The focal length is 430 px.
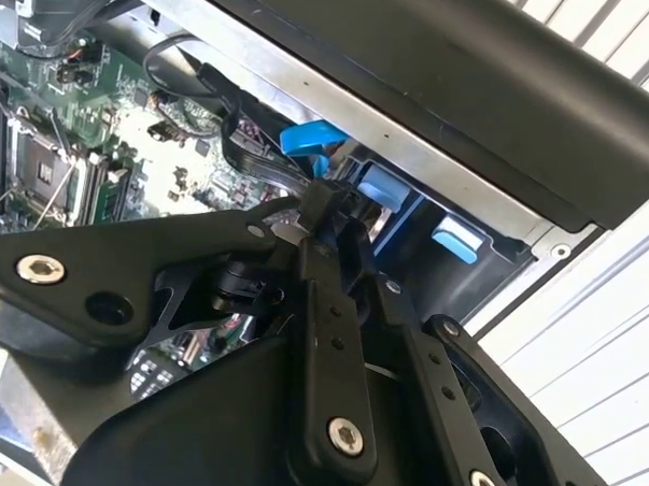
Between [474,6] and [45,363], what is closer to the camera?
[45,363]

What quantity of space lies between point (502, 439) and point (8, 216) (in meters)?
0.508

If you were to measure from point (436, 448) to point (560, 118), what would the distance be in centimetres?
8.8

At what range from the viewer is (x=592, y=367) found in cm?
32.6

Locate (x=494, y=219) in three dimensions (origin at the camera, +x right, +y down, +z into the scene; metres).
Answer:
(0.051, -0.007, 0.128)

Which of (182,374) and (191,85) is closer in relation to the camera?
(191,85)

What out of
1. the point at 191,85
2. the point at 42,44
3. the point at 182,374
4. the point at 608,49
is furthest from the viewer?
the point at 182,374

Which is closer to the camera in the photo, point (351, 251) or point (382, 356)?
point (382, 356)

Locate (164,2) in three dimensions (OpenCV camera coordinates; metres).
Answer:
(-0.048, -0.072, 0.126)

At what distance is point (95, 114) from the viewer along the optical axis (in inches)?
13.44

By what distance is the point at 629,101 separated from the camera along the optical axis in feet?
0.356

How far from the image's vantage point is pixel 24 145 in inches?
14.84

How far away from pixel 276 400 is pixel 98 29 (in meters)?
0.348

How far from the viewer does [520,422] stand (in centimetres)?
9.2

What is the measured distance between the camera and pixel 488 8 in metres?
0.108

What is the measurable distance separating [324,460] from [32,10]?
7.13 inches

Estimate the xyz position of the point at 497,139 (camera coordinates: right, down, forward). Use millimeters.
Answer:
(47, -28, 116)

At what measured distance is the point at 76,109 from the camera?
345 millimetres

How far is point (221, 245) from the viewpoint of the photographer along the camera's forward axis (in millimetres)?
100

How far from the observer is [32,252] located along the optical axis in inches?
2.83

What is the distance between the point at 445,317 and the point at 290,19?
93 mm

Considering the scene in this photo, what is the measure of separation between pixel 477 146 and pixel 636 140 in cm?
3.9

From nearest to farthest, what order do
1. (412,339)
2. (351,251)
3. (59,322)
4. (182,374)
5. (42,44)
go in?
(59,322) → (412,339) → (351,251) → (42,44) → (182,374)
